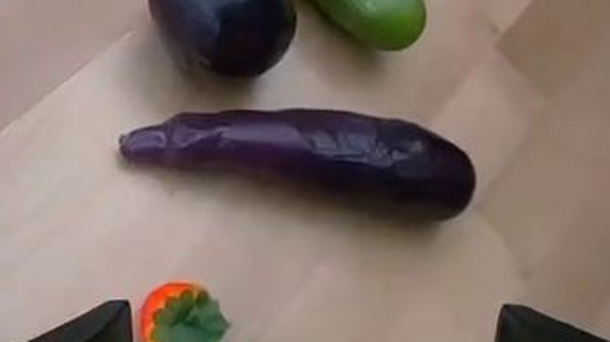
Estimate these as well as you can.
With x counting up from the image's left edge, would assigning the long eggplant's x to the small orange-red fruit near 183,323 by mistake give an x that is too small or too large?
Too large.
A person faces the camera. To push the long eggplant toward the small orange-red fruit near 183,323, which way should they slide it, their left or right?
Right.
